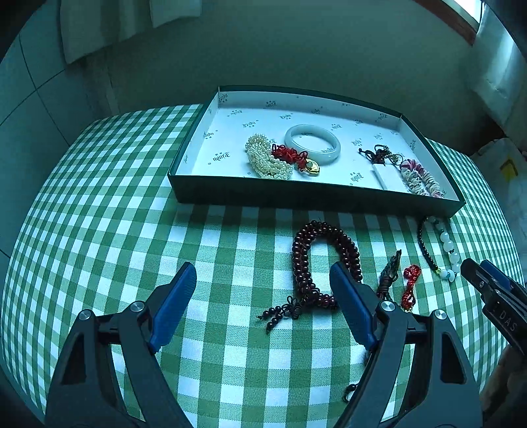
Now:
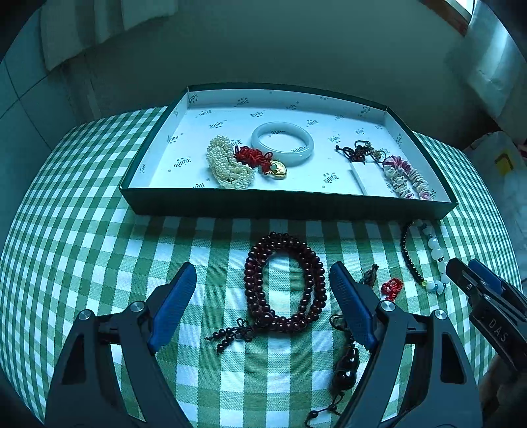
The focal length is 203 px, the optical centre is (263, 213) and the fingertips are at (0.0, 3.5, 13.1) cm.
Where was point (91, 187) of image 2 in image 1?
[123, 177]
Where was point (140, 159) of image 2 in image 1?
[184, 150]
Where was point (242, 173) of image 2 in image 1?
[282, 168]
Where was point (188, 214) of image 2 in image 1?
[232, 203]
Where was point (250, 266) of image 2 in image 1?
[297, 248]
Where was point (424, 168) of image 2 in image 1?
[435, 171]
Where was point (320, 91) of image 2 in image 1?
[341, 97]
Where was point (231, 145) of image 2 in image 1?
[269, 143]
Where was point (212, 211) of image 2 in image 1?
[257, 201]
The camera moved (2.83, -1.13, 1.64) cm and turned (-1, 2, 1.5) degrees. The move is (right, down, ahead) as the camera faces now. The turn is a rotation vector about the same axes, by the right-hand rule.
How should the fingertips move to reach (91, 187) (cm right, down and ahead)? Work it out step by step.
Match in image 1: (123, 177)
Lens distortion: too large to triangulate
Depth by eye ≈ 16.6 cm
Right of the camera ≈ -19.6 cm
Down from the camera ≈ -2.9 cm
From the fingertips = (right, down, depth) - fingertips = (-19.6, -2.9, 16.6) - (0.0, 3.5, 13.1) = (-19.6, -6.4, 3.5) cm
Between the fingers? no
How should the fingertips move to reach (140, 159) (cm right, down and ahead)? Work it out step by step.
Match in image 1: (184, 150)
Lens distortion: too large to triangulate
Depth by eye ≈ 15.1 cm
Right of the camera ≈ -10.9 cm
Down from the camera ≈ -4.8 cm
From the fingertips = (right, down, depth) - fingertips = (-10.9, -4.8, 15.1) - (0.0, 3.5, 13.1) = (-10.9, -8.3, 2.0) cm
Between the fingers? no
